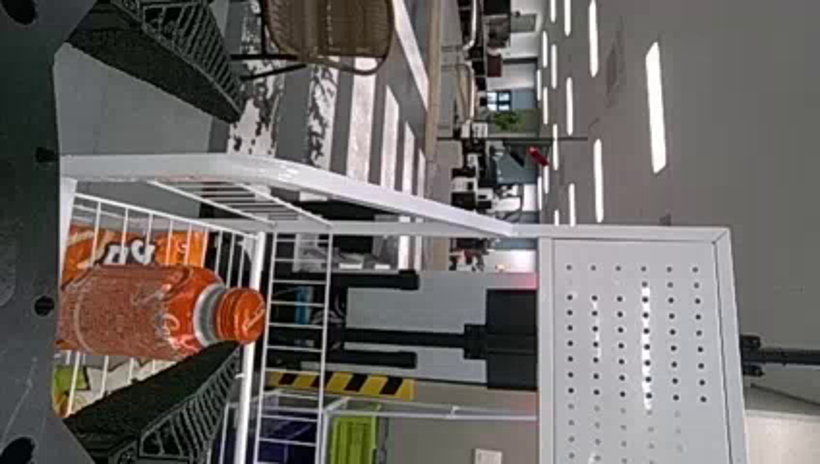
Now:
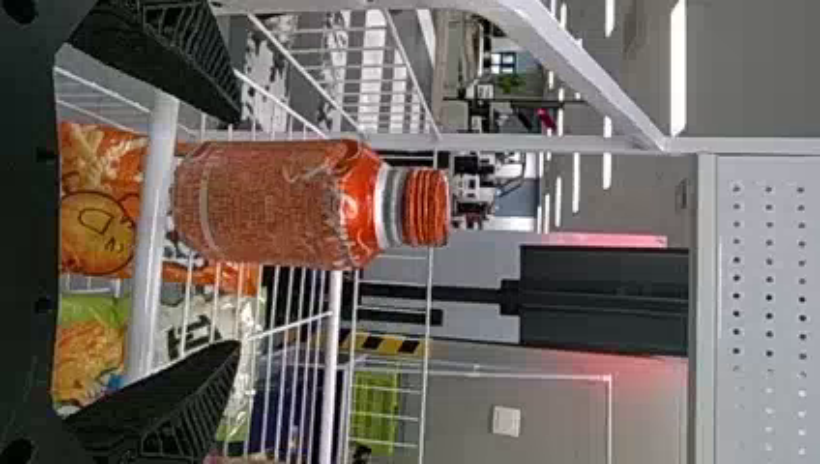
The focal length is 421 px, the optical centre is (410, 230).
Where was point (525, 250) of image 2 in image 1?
[491, 294]
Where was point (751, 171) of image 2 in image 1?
[580, 252]
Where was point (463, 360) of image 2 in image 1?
[441, 402]
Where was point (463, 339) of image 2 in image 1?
[442, 379]
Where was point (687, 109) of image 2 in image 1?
[667, 148]
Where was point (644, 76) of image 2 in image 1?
[627, 114]
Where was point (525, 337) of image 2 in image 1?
[491, 380]
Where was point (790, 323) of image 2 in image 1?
[612, 383]
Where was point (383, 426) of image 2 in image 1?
out of view
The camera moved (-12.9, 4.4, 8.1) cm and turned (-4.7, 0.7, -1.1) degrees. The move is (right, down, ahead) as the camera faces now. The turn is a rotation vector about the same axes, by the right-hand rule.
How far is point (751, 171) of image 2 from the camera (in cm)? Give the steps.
In image 1: (580, 252)
Lens distortion: small
Without the rotation = (580, 252) rotated by (4.7, -0.7, 1.1) degrees = (574, 221)
Disparity in x = 574 − 751 = -177 px
Pixels from centre = 574 − 410 = 164 px
Depth = (focal length × move right − pixels from centre × move ahead) ÷ disparity = (421 × (-12.9) − 164 × 8.1) ÷ (-177) = (-5430.9 − 1328.4) ÷ (-177) = -6759.3 ÷ (-177) = 38.2 cm
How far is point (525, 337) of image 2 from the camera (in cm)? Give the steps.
In image 1: (491, 380)
Lens distortion: small
Without the rotation = (491, 380) rotated by (4.7, -0.7, 1.1) degrees = (481, 343)
Disparity in x = 481 − 525 = -44 px
Pixels from centre = 481 − 410 = 71 px
Depth = (focal length × move right − pixels from centre × move ahead) ÷ disparity = (421 × (-12.9) − 71 × 8.1) ÷ (-44) = (-5430.9 − 575.1) ÷ (-44) = -6006 ÷ (-44) = 136.5 cm
